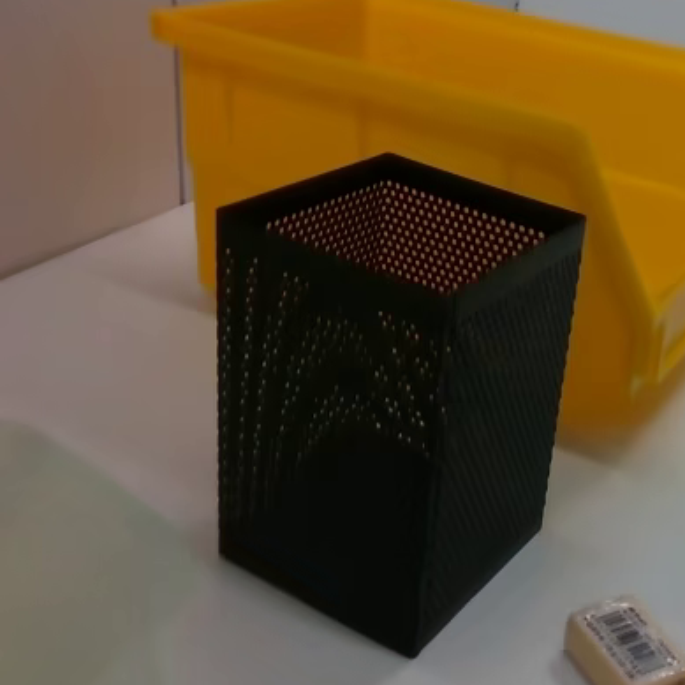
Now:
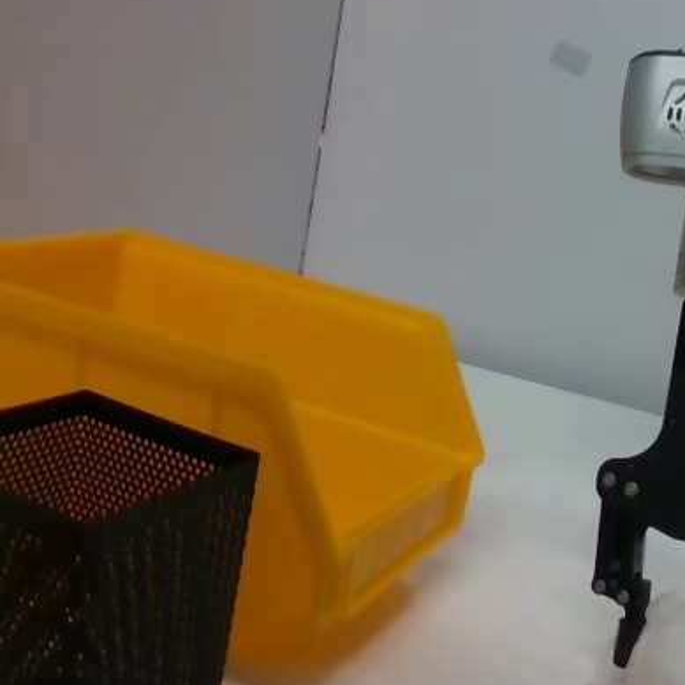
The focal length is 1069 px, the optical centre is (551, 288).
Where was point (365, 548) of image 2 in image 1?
[672, 312]
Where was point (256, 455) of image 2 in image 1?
[582, 218]
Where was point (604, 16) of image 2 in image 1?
out of view
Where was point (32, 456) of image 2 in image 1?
[345, 225]
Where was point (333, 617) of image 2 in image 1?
[644, 382]
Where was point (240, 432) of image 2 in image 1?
[538, 192]
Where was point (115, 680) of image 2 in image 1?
[468, 453]
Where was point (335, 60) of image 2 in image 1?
out of view
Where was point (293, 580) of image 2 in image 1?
[603, 345]
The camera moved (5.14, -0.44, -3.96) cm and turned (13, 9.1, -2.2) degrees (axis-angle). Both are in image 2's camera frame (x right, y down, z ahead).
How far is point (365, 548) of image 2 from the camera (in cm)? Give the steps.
Same point in image 1: (672, 312)
Lens distortion: small
With the camera's turn undone = (672, 312) rotated by (-13, -9.1, 2.2) degrees = (496, 561)
Shift in x = 496 - 365 = 131 px
Pixels from centre = 496 - 551 = -55 px
Depth = (focal length * move right - pixels from centre * move ahead) / shift = (1069 * 5.14 - (-55) * (-3.96)) / 131 = (5494.66 - 217.8) / 131 = 5276.86 / 131 = 40.3 cm
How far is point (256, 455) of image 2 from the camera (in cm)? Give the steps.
Same point in image 1: (582, 218)
Lens distortion: small
With the camera's turn undone = (582, 218) rotated by (-13, -9.1, 2.2) degrees = (408, 461)
Shift in x = 408 - 256 = 152 px
Pixels from centre = 408 - 551 = -143 px
Depth = (focal length * move right - pixels from centre * move ahead) / shift = (1069 * 5.14 - (-143) * (-3.96)) / 152 = (5494.66 - 566.28) / 152 = 4928.38 / 152 = 32.4 cm
